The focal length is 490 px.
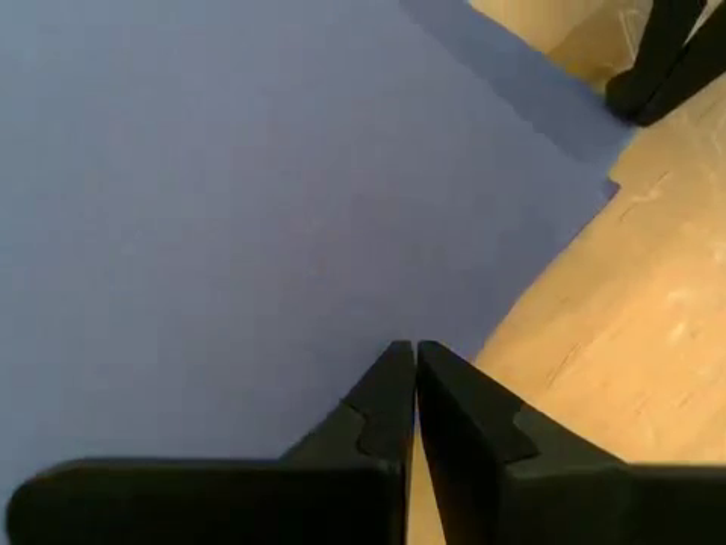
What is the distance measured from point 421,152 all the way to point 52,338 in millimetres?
112

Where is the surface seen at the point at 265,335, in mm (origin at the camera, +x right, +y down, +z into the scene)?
(-26, 17, 130)

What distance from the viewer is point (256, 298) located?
0.430ft

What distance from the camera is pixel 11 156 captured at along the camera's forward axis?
13.5 cm

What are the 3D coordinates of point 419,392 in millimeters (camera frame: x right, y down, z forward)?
(10, 22, 89)

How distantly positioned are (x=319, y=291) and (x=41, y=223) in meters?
0.080

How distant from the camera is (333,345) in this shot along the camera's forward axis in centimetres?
12.9

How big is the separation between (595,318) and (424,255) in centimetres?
4.9

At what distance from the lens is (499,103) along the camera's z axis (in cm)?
14.1

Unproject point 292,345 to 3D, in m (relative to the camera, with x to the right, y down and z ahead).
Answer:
(-0.019, 0.019, 0.129)

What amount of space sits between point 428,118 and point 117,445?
12.2cm

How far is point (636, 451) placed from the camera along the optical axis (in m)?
0.126

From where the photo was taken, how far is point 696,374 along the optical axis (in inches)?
5.11

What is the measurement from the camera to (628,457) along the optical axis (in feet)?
0.412

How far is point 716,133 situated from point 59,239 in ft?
0.616

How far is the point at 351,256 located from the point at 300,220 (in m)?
0.017

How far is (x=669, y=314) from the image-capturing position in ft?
0.434

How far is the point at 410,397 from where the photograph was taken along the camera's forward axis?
0.074 meters
